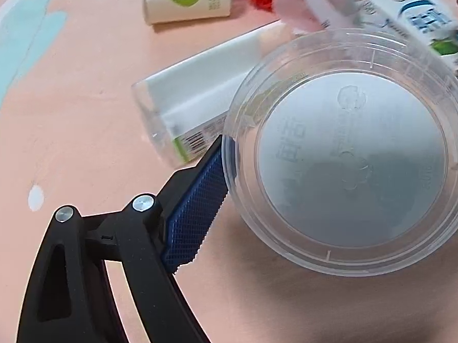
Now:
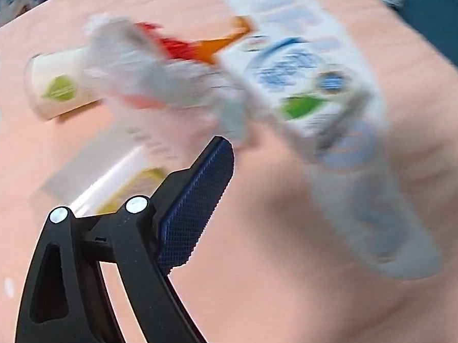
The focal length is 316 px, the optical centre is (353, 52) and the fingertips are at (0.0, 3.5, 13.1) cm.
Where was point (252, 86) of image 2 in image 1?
[405, 26]
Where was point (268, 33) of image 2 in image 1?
out of view
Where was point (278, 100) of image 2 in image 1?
[429, 39]
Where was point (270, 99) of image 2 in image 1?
[425, 38]
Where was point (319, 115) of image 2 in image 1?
out of view
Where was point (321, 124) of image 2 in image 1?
out of view
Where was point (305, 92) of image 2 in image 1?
[448, 39]
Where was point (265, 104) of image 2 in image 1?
[420, 41]
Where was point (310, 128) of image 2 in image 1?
[456, 63]
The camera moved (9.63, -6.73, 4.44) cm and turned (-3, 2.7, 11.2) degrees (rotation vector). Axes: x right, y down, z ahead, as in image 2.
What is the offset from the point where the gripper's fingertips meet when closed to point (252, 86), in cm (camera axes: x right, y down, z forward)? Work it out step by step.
Same point in image 1: (405, 26)
Lens distortion: small
With the camera's turn undone = (405, 26) rotated by (3, -2.7, -11.2) degrees = (383, 1)
Shift in x = 383 − 252 = 131 px
Pixels from centre = 383 − 353 = 30 px
Depth = (focal length × move right − pixels from centre × move ahead) / shift = (316 × 9.63 − 30 × 4.44) / 131 = (3043.08 − 133.2) / 131 = 2909.88 / 131 = 22.2 cm
Right of the camera ≈ -7.4 cm
Down from the camera ≈ 2.5 cm
From the fingertips = (right, down, depth) − fingertips = (-7.4, 2.5, 22.2) − (0.0, 3.5, 13.1) = (-7.4, -1.0, 9.1) cm
Between the fingers? no
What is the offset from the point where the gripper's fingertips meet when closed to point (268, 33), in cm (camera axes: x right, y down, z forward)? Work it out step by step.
Same point in image 1: out of view, so can't triangulate
Depth by eye ≈ 25.8 cm
Right of the camera ≈ -7.1 cm
Down from the camera ≈ -1.5 cm
From the fingertips = (right, down, depth) − fingertips = (-7.1, -1.5, 25.8) − (0.0, 3.5, 13.1) = (-7.1, -5.0, 12.7) cm
Between the fingers? no
